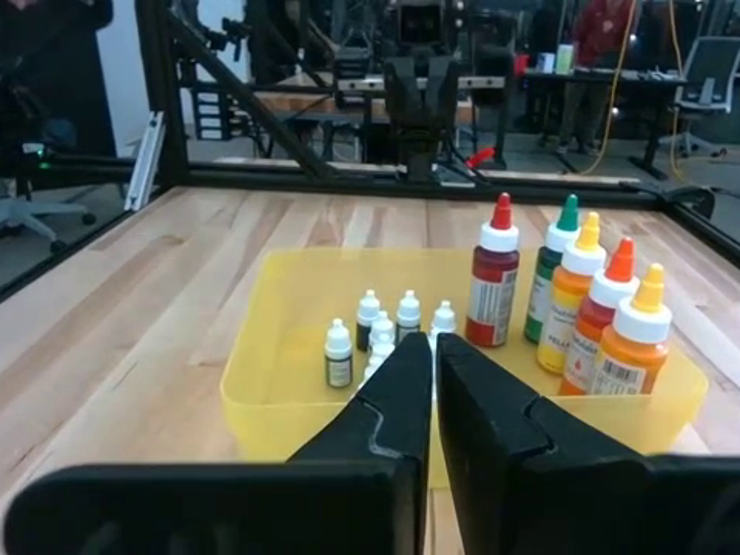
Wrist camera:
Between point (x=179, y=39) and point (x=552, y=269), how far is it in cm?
59.1
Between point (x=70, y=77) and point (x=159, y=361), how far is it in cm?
287.8
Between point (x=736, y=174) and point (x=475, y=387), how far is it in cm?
542.4
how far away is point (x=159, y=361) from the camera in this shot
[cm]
37.5
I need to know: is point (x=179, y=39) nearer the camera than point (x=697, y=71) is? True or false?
true
